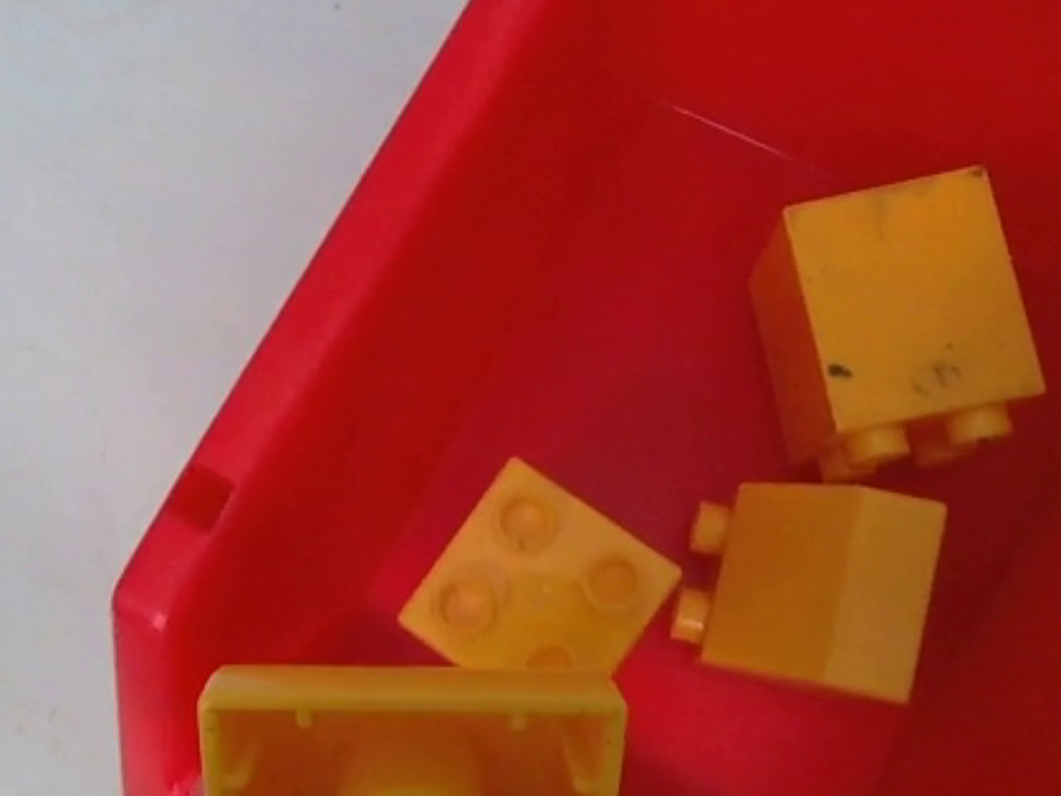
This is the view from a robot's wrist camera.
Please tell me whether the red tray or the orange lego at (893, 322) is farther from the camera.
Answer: The red tray.
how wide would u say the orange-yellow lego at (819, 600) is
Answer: 3.2 centimetres.
